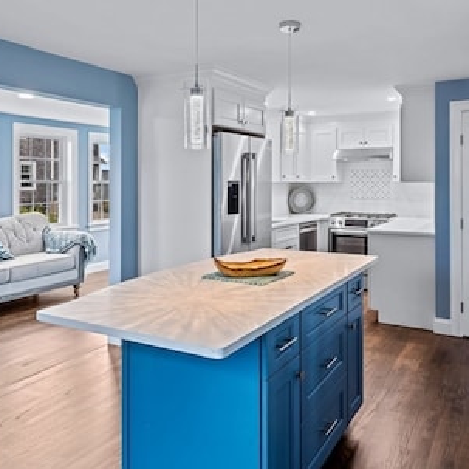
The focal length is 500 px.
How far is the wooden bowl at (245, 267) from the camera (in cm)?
254.5
